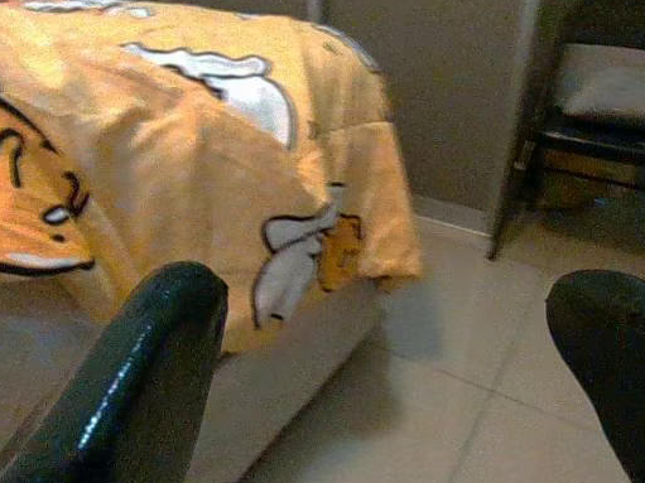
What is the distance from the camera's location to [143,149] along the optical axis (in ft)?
1.395

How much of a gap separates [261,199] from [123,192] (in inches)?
4.84

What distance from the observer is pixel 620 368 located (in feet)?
0.258

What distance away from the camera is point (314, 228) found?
537 millimetres

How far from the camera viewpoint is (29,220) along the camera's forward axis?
322mm

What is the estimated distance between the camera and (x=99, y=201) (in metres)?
0.402

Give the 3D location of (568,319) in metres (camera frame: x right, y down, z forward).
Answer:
(0.045, 0.014, 0.091)

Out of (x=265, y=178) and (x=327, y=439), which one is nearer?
(x=265, y=178)

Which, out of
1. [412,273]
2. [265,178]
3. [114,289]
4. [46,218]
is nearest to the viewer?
[46,218]

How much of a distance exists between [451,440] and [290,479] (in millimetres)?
263

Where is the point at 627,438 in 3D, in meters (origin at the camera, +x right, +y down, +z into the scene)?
(0.049, 0.032, 0.079)

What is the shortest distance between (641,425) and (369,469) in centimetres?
77.3

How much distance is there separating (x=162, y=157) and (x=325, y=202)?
0.173 metres

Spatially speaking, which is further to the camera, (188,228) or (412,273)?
(412,273)

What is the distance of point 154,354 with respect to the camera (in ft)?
0.234

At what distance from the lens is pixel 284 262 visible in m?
0.527

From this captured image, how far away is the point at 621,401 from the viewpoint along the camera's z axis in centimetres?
8.0

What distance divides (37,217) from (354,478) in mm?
618

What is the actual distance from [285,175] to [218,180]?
0.064 m

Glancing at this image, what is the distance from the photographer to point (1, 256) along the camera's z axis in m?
0.310

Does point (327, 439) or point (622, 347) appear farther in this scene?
point (327, 439)

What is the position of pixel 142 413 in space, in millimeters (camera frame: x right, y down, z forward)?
(-23, 22, 66)

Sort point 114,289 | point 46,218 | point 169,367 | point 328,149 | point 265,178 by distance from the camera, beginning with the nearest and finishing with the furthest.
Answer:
point 169,367 → point 46,218 → point 114,289 → point 265,178 → point 328,149
